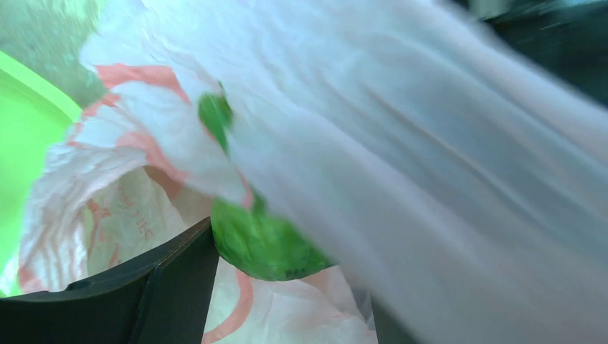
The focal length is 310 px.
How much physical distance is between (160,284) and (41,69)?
0.252m

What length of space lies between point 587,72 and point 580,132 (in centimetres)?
1.6

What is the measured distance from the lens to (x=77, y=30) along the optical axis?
0.793 ft

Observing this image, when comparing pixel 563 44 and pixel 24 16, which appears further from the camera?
pixel 24 16

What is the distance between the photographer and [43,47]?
236 millimetres

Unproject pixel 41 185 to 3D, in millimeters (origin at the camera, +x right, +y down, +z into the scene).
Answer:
(-121, 5, 137)

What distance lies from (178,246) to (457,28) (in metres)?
0.116

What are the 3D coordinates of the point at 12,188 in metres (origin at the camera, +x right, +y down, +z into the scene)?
(-0.222, 0.011, 0.229)

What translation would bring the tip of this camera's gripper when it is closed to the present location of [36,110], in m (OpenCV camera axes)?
(-0.197, -0.072, 0.081)

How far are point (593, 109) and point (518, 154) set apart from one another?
0.065ft

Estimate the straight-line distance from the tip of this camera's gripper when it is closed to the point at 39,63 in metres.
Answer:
0.245

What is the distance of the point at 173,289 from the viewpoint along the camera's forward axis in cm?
9.1

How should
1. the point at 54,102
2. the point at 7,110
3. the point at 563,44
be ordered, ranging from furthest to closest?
the point at 7,110
the point at 54,102
the point at 563,44

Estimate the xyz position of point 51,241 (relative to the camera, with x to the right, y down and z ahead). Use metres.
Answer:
(-0.115, 0.030, 0.136)

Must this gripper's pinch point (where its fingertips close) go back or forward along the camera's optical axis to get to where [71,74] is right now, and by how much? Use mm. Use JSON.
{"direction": "forward", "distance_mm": 93}

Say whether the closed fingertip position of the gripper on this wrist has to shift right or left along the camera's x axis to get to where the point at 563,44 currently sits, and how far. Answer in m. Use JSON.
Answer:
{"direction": "right", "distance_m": 0.076}

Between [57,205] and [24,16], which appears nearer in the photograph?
[57,205]

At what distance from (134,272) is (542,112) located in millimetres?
121

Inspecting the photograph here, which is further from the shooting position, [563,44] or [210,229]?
[210,229]

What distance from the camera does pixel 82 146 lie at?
0.146m

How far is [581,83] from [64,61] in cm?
31.6

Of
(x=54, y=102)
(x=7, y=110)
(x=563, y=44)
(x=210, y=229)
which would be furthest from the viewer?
(x=7, y=110)

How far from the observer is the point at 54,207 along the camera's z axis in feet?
0.458

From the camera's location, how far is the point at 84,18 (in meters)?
0.243

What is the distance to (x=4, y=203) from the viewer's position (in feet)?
0.747

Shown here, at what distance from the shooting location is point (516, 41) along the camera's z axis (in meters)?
0.086

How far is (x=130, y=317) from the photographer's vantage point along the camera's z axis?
0.225 feet
